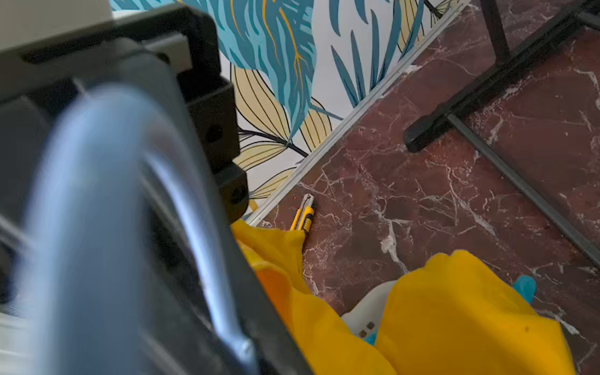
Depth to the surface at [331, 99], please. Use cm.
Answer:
~72.8 cm.
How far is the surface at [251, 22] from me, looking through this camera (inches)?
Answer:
~23.4 in.
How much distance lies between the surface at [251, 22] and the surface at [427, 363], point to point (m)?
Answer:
~0.524 m.
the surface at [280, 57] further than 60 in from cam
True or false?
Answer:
False.
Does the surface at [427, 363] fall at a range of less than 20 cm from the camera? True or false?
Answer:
False.
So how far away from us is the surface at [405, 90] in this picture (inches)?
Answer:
~24.9 in.
